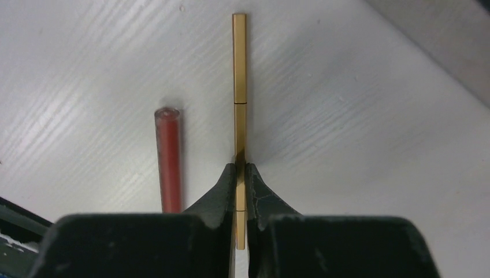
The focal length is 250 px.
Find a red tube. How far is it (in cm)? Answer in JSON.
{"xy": [167, 115], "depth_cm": 12.9}
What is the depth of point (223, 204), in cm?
8.6
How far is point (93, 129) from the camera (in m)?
0.14
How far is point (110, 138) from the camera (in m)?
0.14
